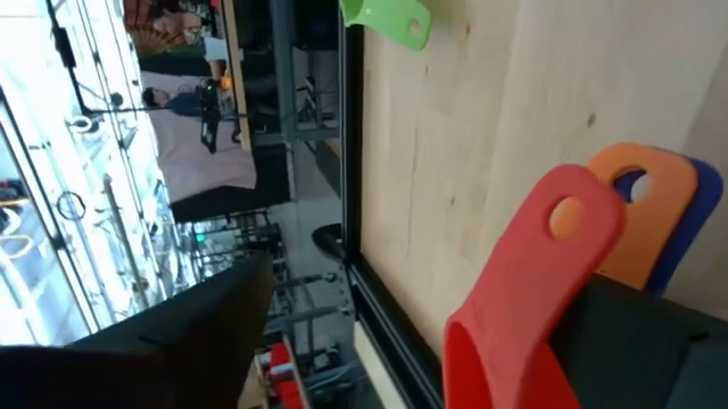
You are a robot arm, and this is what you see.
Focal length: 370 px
[request] If a waterline drawn on the image rose steadily from its bottom edge, which of the green cup at pixel [393, 22] or the orange handle at pixel [648, 216] would it reach last?
[A] the green cup
[B] the orange handle
[reply] [A] the green cup
[request] Would shifting the black frame rail at pixel [354, 170] to the right, in the camera's view, reduce its clearance from the orange handle at pixel [648, 216]?
[A] no
[B] yes
[reply] [B] yes
[request] With zero at the image's left edge, would a horizontal ruler reading at the black frame rail at pixel [354, 170] exceed one at the orange handle at pixel [648, 216]?
[A] no
[B] yes
[reply] [A] no
[request] Towing the orange handle at pixel [648, 216] and the green cup at pixel [393, 22] away from the lens together, is the orange handle at pixel [648, 216] the trailing one?
[A] yes
[B] no
[reply] [A] yes
[request] Turn the image a quarter turn anticlockwise: which of the green cup at pixel [393, 22] or the black frame rail at pixel [354, 170] is then nearer the left-hand edge?
[A] the black frame rail
[B] the green cup
[reply] [B] the green cup
[request] Pulled directly away from the camera, would the green cup at pixel [393, 22] lead the way ahead of the orange handle at pixel [648, 216]?
[A] no
[B] yes
[reply] [B] yes
